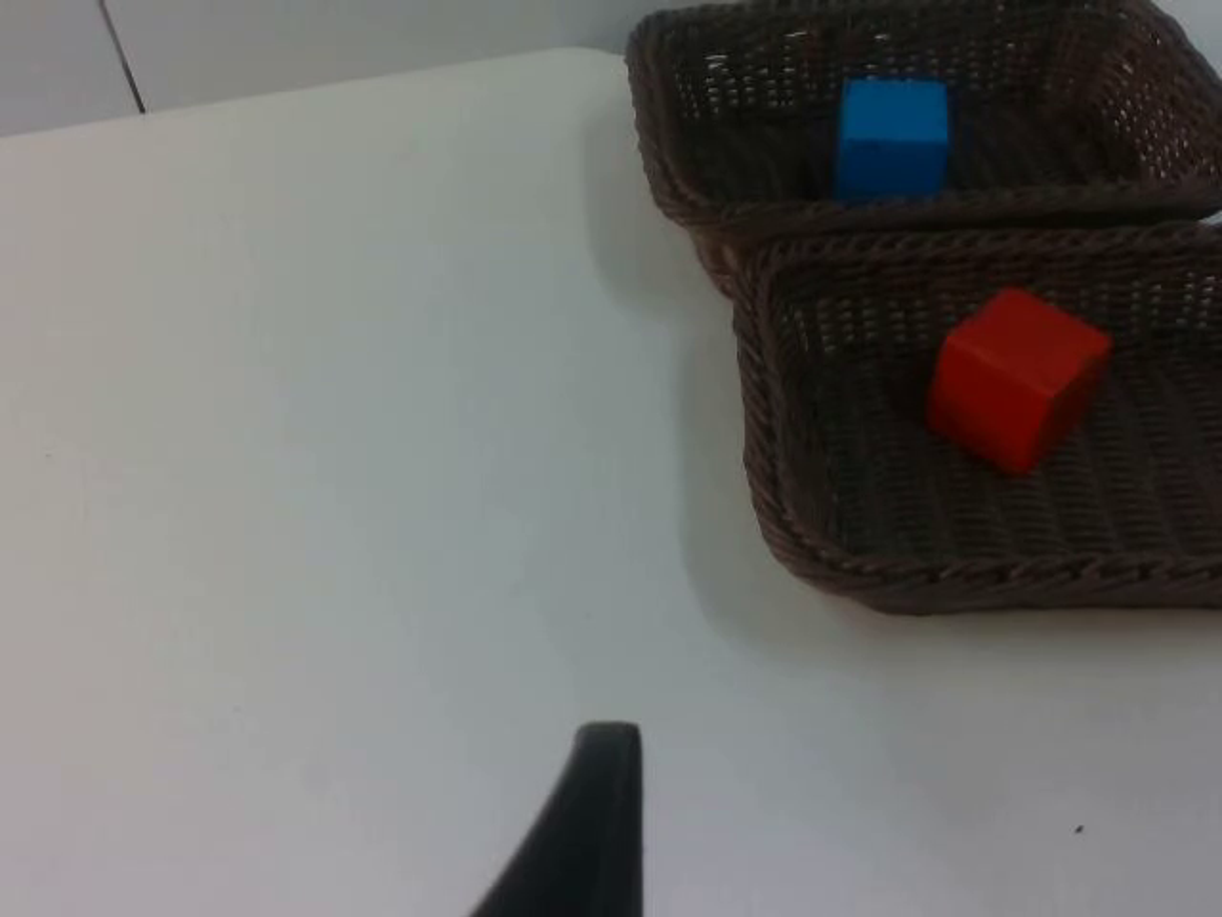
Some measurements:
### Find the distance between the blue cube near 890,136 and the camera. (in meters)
0.560 m

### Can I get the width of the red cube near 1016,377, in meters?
0.069 m

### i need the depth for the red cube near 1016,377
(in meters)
0.461 m

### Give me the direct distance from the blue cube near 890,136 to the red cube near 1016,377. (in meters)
0.160 m

